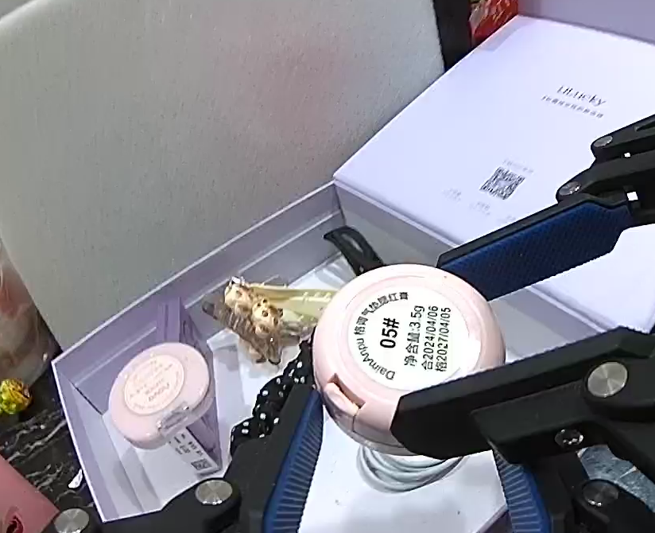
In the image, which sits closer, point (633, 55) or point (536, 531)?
point (536, 531)

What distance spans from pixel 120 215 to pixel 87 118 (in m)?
0.067

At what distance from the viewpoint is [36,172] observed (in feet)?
0.881

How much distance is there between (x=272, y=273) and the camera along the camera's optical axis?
1.047ft

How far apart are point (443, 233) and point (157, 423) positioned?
0.560ft

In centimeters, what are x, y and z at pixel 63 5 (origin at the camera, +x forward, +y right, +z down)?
(23.2, -16.4, -15.3)

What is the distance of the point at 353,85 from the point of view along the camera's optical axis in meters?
0.316

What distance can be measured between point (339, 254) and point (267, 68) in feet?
0.449

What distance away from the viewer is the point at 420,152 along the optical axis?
0.296 m

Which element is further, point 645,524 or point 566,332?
point 566,332

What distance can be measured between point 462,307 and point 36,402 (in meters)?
0.336

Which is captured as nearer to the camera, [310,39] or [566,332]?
[566,332]

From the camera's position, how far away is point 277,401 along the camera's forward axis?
240 mm

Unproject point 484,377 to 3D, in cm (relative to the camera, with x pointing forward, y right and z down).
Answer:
(8.4, 2.8, 2.0)

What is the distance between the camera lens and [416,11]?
12.17 inches

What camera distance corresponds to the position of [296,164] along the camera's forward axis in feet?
1.066

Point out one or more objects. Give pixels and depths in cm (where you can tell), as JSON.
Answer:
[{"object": "box lid", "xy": [563, 134], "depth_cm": 25.1}, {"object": "round pink compact", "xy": [405, 352], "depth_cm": 11.2}, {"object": "white foam sheet", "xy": [198, 70], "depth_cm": 27.7}, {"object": "open lavender box", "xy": [71, 396], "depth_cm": 24.6}, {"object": "coiled white cable", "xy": [405, 464]}]

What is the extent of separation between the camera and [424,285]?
0.123 metres
